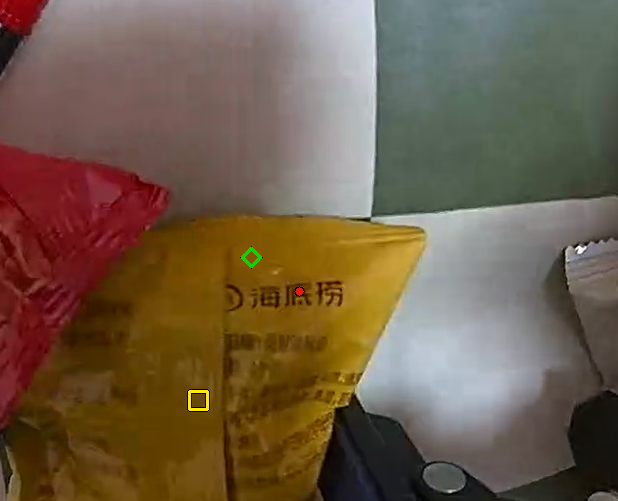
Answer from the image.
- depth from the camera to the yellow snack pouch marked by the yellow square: 0.087 meters
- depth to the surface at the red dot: 0.092 meters
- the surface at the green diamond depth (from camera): 0.092 meters
